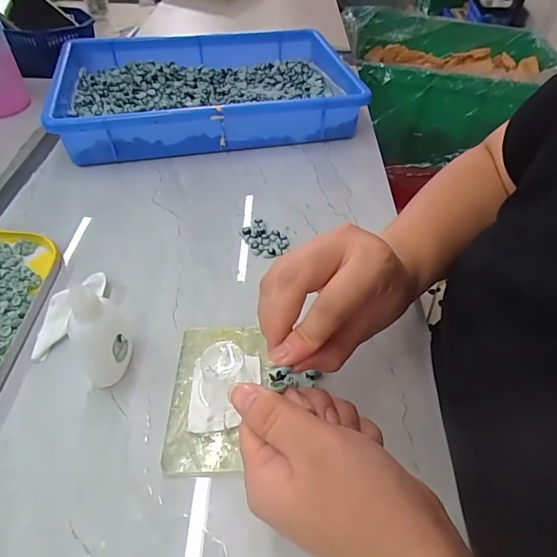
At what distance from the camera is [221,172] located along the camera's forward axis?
1.614 feet

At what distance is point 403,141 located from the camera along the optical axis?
98.2 centimetres

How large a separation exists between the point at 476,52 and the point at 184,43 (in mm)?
939

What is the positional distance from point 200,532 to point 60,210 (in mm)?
329

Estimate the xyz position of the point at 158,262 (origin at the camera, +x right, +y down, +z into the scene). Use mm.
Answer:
(-109, -16, 392)

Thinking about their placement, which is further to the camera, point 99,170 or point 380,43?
point 380,43

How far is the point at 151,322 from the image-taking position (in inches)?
13.58

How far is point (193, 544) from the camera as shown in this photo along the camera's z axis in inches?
9.73

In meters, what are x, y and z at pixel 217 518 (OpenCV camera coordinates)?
(-0.034, 0.138, 0.255)

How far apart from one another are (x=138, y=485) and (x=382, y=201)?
0.347 m

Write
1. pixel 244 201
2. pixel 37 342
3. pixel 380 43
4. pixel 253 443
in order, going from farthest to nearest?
pixel 380 43
pixel 244 201
pixel 37 342
pixel 253 443

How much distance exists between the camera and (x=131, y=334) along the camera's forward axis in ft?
1.106

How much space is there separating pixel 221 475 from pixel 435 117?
35.62 inches

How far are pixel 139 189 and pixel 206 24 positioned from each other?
65.5 cm

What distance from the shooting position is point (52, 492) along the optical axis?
26.6 cm

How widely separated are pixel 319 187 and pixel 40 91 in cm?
49.1

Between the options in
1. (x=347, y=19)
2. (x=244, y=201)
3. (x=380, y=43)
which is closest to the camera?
(x=244, y=201)

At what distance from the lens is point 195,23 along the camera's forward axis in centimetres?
92.0

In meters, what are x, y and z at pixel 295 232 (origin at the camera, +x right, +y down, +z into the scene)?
(0.018, -0.047, 0.421)

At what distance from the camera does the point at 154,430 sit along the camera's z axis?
0.290m

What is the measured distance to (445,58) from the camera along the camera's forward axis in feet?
3.819

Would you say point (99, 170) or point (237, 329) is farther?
point (99, 170)

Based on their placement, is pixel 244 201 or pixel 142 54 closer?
pixel 244 201
